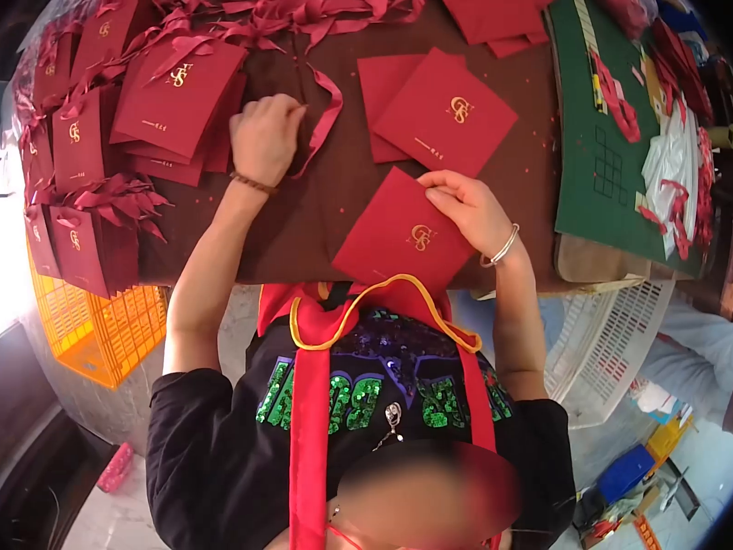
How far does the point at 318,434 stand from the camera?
0.15 m

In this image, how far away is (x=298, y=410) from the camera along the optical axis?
167mm

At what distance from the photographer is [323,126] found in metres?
0.31

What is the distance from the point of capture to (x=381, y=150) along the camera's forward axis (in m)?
0.32

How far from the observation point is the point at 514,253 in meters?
0.26

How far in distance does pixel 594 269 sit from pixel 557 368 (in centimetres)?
49.0

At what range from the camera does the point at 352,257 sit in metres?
0.34

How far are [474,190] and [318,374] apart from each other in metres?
0.22

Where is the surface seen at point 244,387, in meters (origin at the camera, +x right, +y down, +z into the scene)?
(-0.095, 0.089, 0.194)

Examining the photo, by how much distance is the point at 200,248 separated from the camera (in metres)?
0.27

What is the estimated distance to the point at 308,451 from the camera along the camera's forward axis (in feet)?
0.48

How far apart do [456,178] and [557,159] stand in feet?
0.74

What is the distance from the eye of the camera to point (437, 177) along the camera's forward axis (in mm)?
280

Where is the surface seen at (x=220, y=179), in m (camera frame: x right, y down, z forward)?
(-0.195, -0.130, 0.326)

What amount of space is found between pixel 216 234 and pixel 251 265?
0.11 metres

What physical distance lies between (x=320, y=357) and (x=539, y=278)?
0.38 metres

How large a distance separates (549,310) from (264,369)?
0.76 meters

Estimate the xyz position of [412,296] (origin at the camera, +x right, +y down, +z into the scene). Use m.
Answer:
(0.046, 0.022, 0.281)
